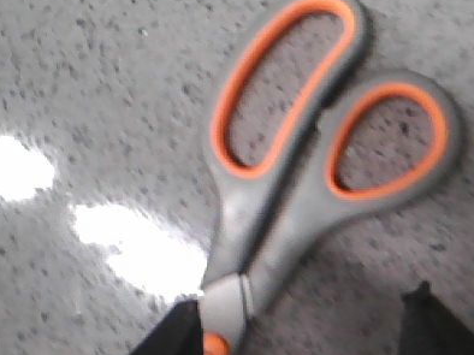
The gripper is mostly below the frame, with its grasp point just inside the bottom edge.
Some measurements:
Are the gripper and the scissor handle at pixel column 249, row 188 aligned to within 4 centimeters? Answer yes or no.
Yes
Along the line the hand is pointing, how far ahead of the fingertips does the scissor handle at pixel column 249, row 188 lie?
0.077 meters
